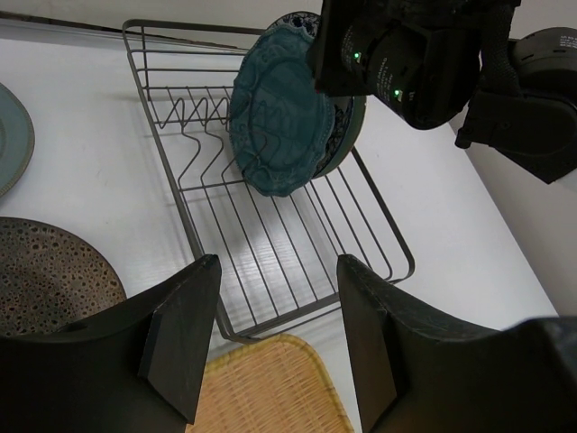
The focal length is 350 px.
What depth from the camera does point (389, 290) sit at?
0.100 metres

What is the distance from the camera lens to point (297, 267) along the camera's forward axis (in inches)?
19.36

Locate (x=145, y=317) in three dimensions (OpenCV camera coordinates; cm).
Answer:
(-3.3, 2.2, 8.0)

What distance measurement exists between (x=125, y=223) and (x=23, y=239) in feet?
0.329

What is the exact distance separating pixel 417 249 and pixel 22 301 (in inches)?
21.59

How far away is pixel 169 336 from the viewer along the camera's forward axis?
0.089 meters

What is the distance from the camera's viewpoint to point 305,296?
47.7cm

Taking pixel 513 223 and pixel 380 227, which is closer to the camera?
pixel 380 227

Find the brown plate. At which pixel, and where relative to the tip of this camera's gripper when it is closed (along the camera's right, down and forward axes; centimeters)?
(45, 271), offset (-24.8, 3.6, 21.1)

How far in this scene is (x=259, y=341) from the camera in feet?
1.339

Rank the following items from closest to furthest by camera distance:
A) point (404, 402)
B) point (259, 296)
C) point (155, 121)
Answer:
point (404, 402), point (259, 296), point (155, 121)

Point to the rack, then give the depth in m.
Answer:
(262, 244), 0.485 m

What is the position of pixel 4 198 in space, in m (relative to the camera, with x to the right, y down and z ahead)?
(-0.313, -0.026, 0.381)

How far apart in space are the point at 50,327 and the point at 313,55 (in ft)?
1.237

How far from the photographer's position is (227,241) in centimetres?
46.6

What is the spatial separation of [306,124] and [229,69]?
26.8 cm

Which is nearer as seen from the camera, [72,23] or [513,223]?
[72,23]

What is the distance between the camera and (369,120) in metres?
0.707

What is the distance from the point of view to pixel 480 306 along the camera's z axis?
1.988ft
